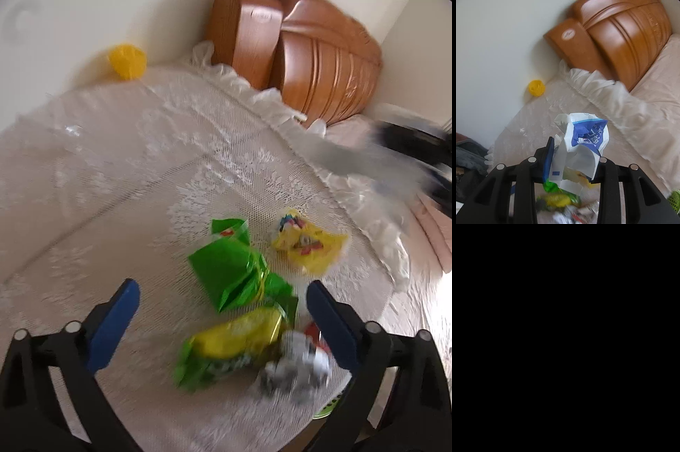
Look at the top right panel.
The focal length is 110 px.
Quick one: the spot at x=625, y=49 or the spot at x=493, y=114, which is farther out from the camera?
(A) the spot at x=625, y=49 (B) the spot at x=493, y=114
(B)
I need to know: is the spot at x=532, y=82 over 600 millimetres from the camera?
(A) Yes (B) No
(B)
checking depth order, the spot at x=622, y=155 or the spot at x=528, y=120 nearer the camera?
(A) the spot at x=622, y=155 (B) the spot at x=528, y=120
(A)
